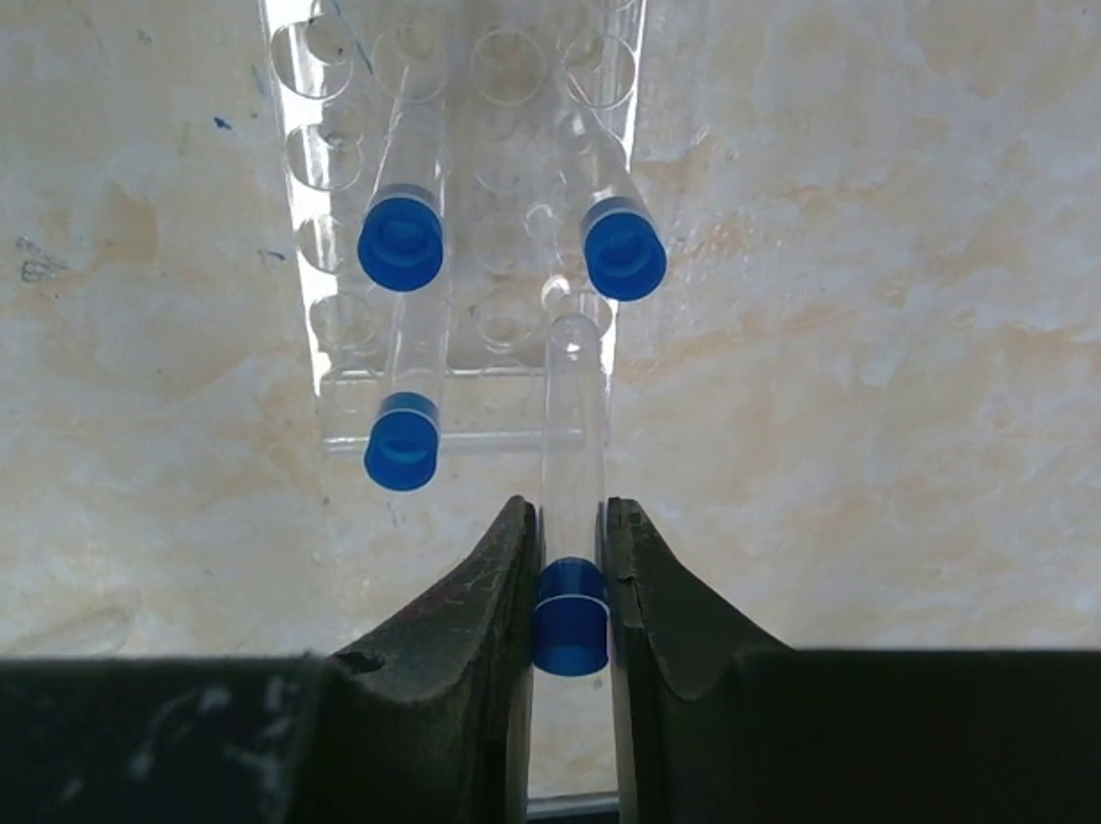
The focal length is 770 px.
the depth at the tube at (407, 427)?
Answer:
~13.9 centimeters.
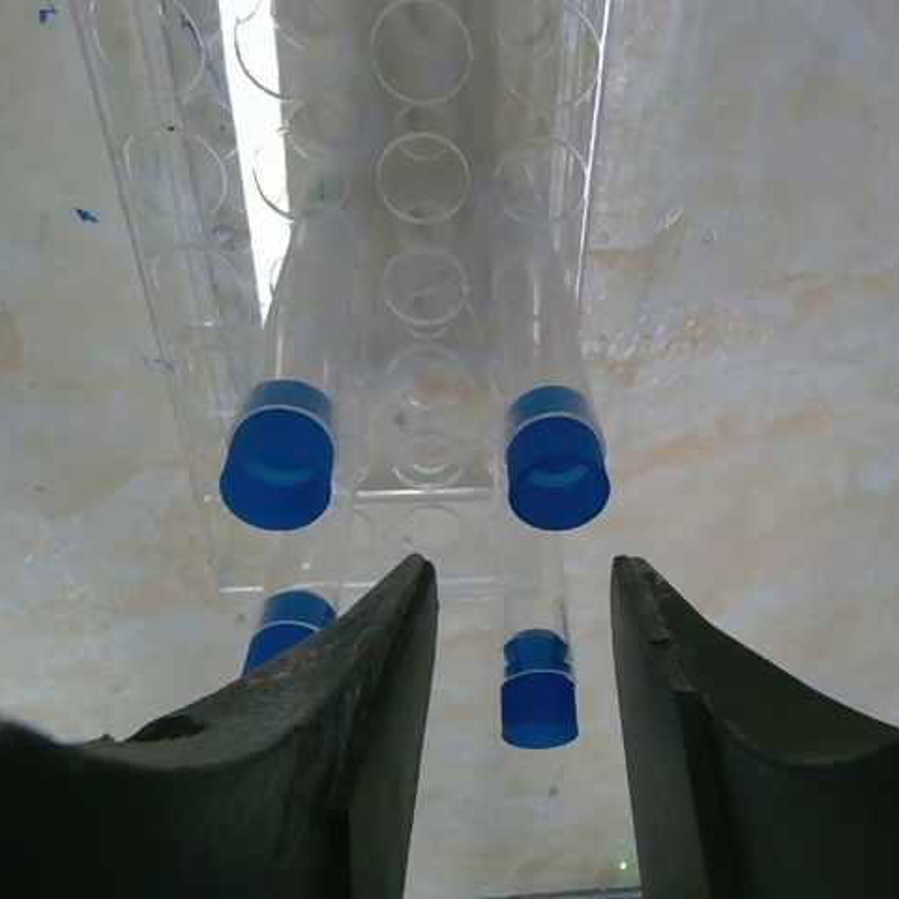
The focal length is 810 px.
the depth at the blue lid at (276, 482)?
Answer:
~9.6 centimeters.
